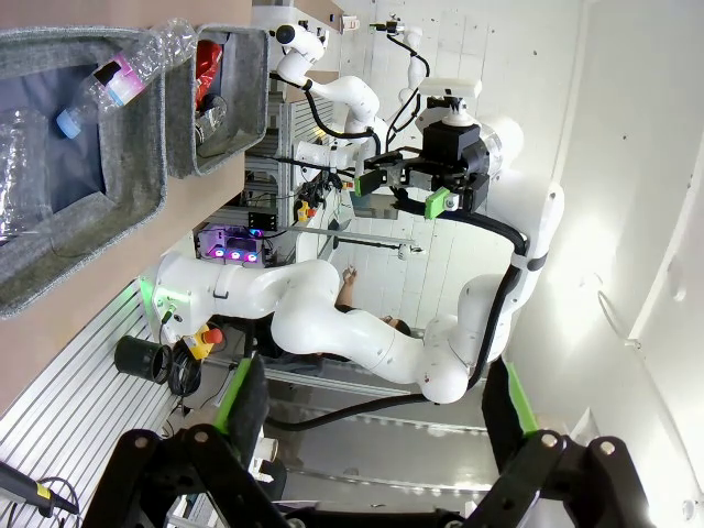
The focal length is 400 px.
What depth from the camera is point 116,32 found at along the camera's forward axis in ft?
0.945

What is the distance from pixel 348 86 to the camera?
4.211 feet

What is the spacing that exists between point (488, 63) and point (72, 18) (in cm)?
314.0

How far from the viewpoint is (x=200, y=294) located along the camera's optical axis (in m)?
0.805

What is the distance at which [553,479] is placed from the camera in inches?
3.34

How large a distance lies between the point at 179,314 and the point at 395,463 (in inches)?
98.73

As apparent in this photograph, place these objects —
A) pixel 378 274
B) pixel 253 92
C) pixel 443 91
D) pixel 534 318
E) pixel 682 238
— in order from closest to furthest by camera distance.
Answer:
1. pixel 443 91
2. pixel 253 92
3. pixel 682 238
4. pixel 534 318
5. pixel 378 274

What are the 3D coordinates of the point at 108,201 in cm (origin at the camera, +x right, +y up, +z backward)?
(-30.9, 8.5, -42.8)

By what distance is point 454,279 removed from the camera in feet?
11.927

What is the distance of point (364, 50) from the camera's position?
284.2 cm

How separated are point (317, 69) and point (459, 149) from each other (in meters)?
1.883

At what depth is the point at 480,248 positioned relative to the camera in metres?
3.430

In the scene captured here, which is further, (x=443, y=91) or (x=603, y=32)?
(x=603, y=32)

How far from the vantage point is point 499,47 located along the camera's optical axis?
268.4 centimetres

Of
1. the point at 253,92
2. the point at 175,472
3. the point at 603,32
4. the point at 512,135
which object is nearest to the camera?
the point at 175,472

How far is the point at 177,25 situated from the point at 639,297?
2.380 meters

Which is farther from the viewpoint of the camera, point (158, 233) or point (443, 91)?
point (158, 233)

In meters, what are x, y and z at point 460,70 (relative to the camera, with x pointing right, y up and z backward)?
(0.832, 1.585, -2.850)

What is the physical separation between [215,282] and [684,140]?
2208 mm

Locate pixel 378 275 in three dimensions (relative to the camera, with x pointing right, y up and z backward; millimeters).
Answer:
(218, -57, -3804)

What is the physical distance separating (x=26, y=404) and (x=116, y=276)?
26.8cm

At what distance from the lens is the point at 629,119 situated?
1965mm

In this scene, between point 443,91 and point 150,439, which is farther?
point 443,91
